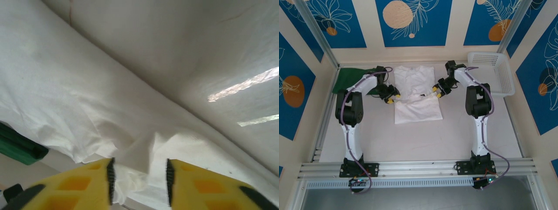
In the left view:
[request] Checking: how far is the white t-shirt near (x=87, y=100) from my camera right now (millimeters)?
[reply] 123 millimeters.
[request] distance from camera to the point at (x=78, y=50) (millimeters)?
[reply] 99 millimeters.
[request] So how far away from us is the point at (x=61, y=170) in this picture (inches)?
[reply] 24.3 inches.
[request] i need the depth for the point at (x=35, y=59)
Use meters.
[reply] 0.112 meters.
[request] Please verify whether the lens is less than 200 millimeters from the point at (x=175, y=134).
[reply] Yep.
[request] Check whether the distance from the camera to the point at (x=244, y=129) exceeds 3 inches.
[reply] Yep.
